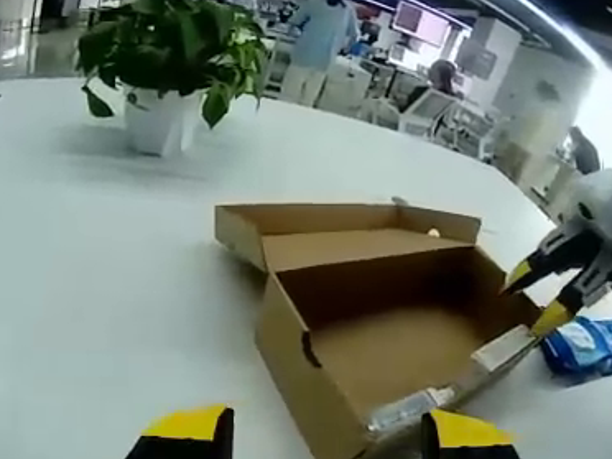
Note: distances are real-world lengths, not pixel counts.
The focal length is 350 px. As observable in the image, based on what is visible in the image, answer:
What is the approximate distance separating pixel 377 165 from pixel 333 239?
1.497ft

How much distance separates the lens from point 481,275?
0.403 m

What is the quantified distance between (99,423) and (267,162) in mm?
542

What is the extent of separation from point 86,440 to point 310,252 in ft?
0.874

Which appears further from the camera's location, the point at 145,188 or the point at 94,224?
the point at 145,188

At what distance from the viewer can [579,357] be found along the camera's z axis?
13.94 inches

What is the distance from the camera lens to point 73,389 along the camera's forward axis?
0.717 feet

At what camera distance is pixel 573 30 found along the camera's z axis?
2.960 m

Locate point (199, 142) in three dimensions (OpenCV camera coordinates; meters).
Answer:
(-0.215, -0.177, 0.665)

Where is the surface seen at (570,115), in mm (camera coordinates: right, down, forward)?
(3765, -1729, 3743)

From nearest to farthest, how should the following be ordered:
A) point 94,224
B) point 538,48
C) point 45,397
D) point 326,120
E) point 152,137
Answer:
1. point 45,397
2. point 94,224
3. point 152,137
4. point 326,120
5. point 538,48

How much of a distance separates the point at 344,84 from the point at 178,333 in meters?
2.947

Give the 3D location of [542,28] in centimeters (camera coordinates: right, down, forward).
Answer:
(332.3, -299.6, 351.5)

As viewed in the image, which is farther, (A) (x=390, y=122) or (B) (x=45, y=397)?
(A) (x=390, y=122)

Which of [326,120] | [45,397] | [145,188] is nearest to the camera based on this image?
[45,397]

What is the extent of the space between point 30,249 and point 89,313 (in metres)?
0.139

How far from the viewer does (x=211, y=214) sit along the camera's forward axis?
18.58 inches

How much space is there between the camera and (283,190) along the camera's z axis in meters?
0.582

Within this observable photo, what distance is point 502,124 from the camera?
283.2 centimetres

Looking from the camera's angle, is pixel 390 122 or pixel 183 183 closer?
pixel 183 183

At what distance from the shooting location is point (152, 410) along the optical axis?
23.1 cm

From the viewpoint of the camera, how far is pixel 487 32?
168.13 inches

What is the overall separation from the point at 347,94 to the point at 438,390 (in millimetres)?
2983
